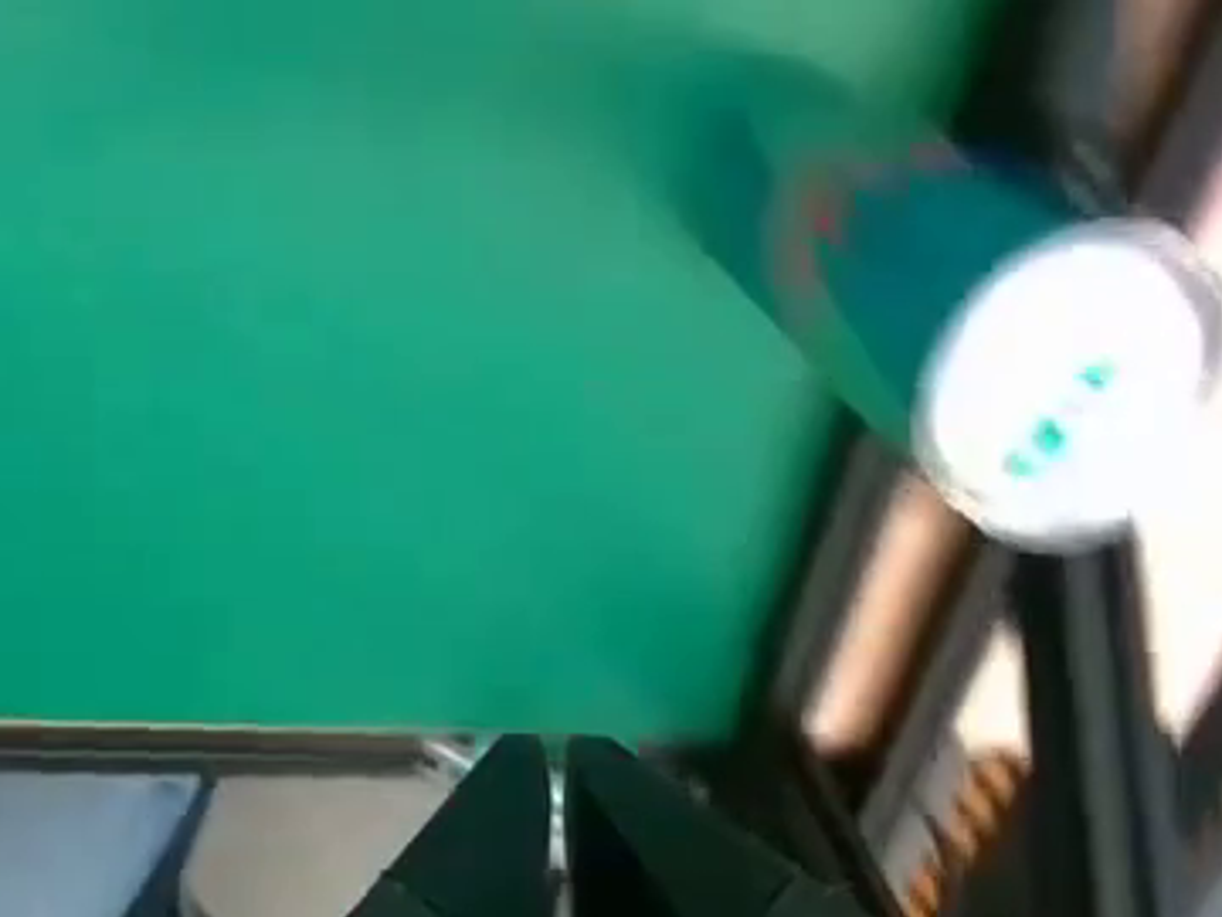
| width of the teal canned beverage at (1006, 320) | 2.0 in |
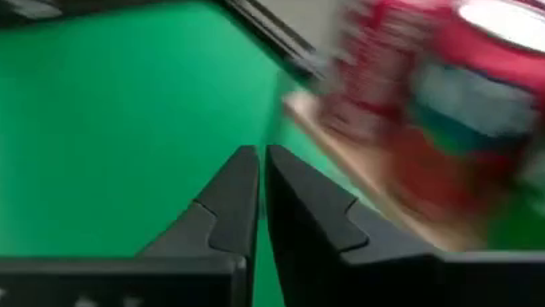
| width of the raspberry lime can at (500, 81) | 2.4 in |
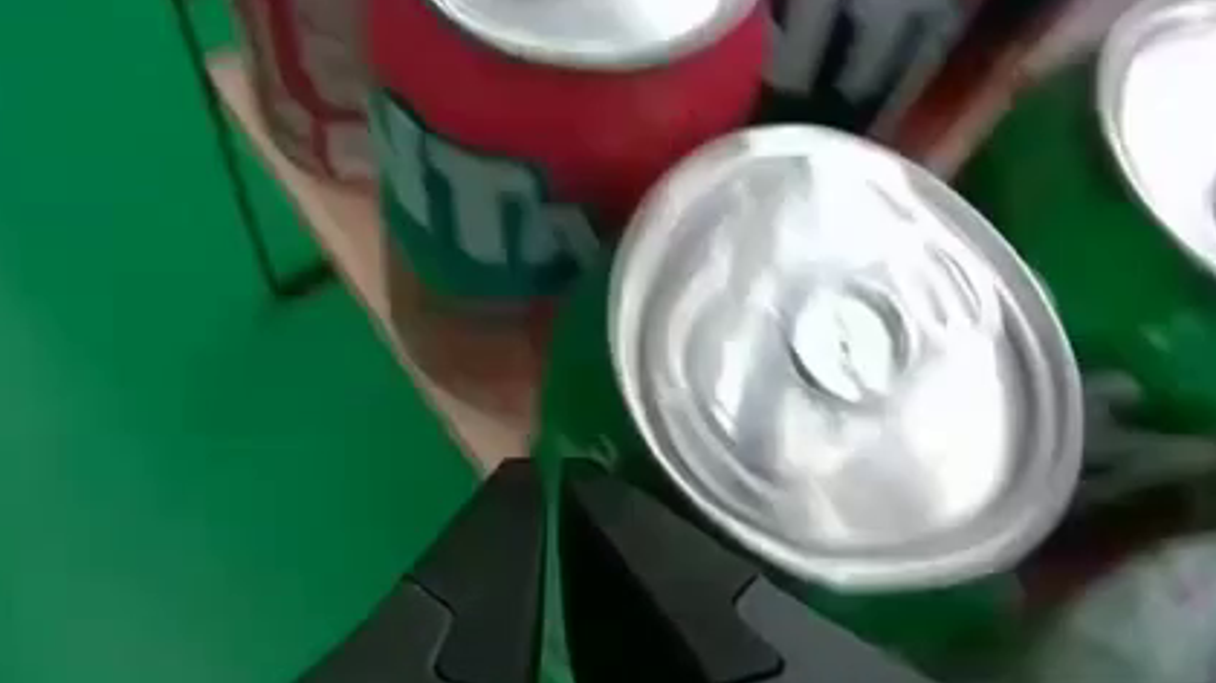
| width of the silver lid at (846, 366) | 2.3 in |
